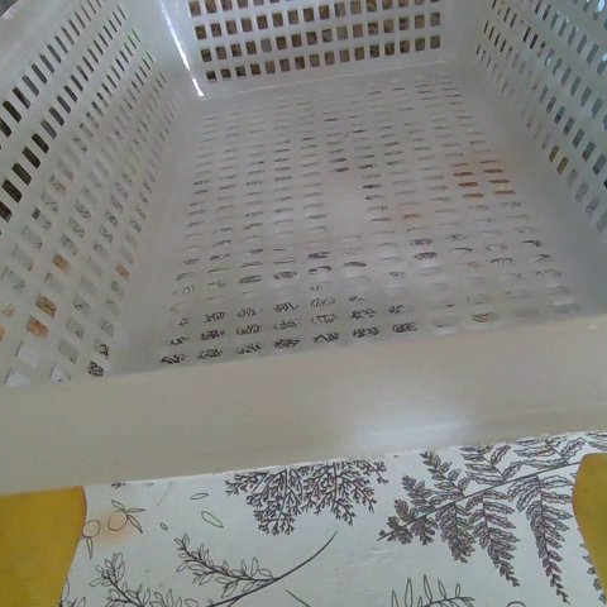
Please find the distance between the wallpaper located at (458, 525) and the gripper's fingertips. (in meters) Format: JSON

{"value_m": 0.079}

